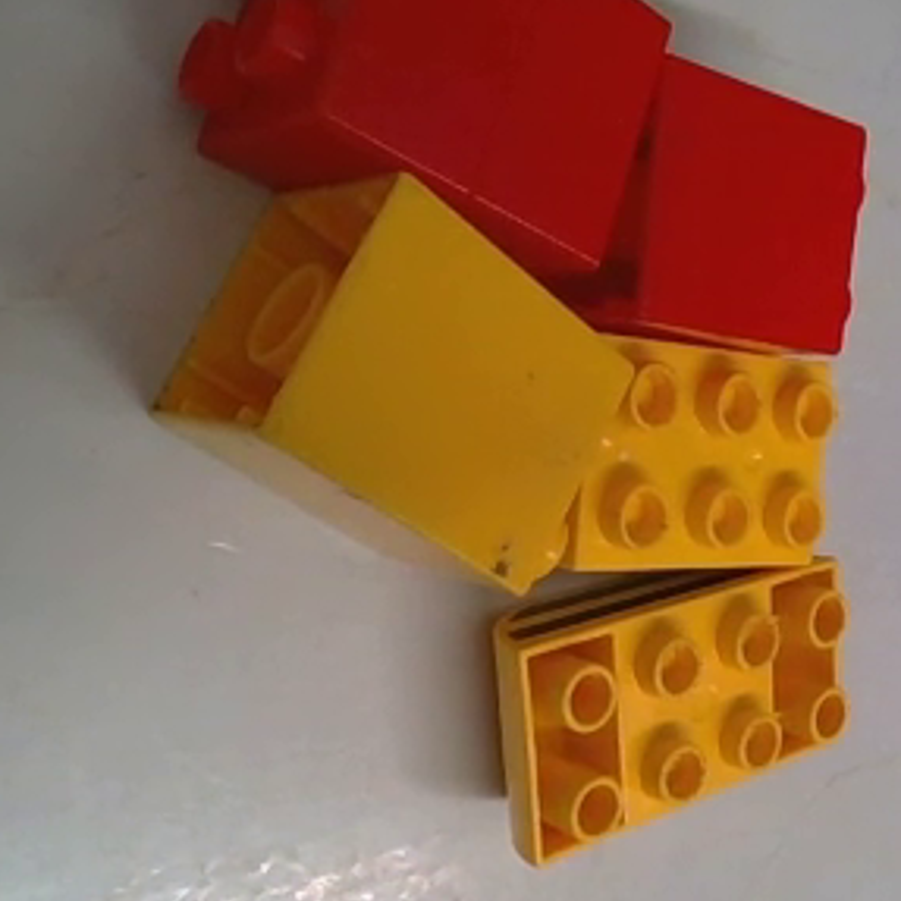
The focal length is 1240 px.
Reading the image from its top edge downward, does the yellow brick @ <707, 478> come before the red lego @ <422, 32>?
no
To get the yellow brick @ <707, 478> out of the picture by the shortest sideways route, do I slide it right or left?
right
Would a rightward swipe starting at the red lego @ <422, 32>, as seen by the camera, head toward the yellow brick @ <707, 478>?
yes
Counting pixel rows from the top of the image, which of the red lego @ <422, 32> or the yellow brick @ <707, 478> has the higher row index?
the yellow brick
